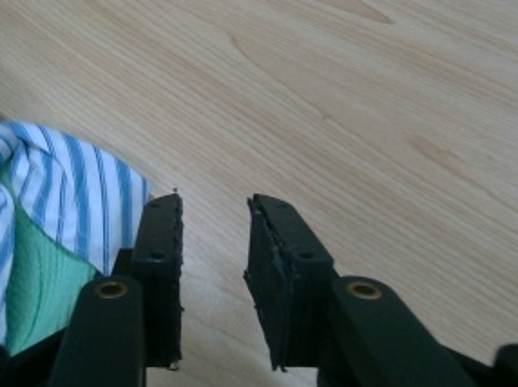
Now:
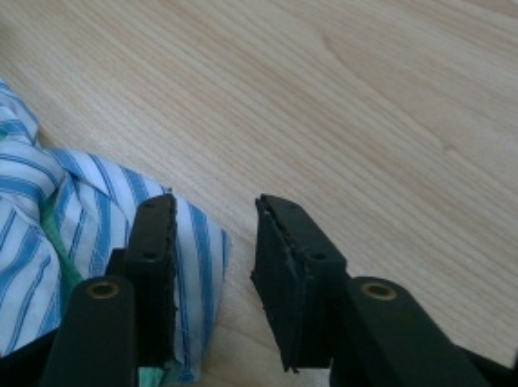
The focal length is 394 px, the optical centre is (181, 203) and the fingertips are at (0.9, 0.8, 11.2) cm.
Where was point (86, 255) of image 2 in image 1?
[31, 199]
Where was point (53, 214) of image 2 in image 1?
[8, 171]
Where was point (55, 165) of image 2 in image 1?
[11, 133]
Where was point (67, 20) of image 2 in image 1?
[26, 30]
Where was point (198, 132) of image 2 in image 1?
[130, 112]
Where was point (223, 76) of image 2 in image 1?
[151, 69]
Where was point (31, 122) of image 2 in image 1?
out of view
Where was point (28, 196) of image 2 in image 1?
out of view
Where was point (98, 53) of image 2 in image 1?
[51, 55]
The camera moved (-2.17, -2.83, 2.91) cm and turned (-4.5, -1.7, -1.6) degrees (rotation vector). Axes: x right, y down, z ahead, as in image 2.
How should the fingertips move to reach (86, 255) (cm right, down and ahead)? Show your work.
In image 1: (31, 199)
Lens distortion: small
Corrected for the turn = (31, 199) rotated by (4.5, 1.7, 1.6) degrees = (44, 164)
Parallax in y = 164 − 255 = -91 px
Pixels from centre = 164 − 203 = -39 px
Depth = (focal length × move down − pixels from centre × move ahead) / parallax = (394 × (-2.83) − (-39) × 2.91) / (-91) = (-1115.02 − (-113.49)) / (-91) = -1001.53 / (-91) = 11.0 cm
Right of the camera = (x − centre x) × depth / focal length = (86 − 181) × 11.0 / 394 = -2.7 cm
Down from the camera = (y − centre y) × depth / focal length = (255 − 203) × 11.0 / 394 = 1.5 cm
From the fingertips = (right, down, depth) − fingertips = (-2.7, 1.5, 11.0) − (0.9, 0.8, 11.2) = (-3.6, 0.7, -0.2) cm
Between the fingers? maybe
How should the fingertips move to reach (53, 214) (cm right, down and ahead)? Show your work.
In image 1: (8, 171)
Lens distortion: small
Corrected for the turn = (8, 171) rotated by (4.5, 1.7, 1.6) degrees = (22, 136)
Parallax in y = 136 − 214 = -78 px
Pixels from centre = 136 − 203 = -67 px
Depth = (focal length × move down − pixels from centre × move ahead) / parallax = (394 × (-2.83) − (-67) × 2.91) / (-78) = (-1115.02 − (-194.97)) / (-78) = -920.05 / (-78) = 11.8 cm
Right of the camera = (x − centre x) × depth / focal length = (53 − 181) × 11.8 / 394 = -3.8 cm
Down from the camera = (y − centre y) × depth / focal length = (214 − 203) × 11.8 / 394 = 0.3 cm
From the fingertips = (right, down, depth) − fingertips = (-3.8, 0.3, 11.8) − (0.9, 0.8, 11.2) = (-4.7, -0.5, 0.6) cm
Between the fingers? maybe
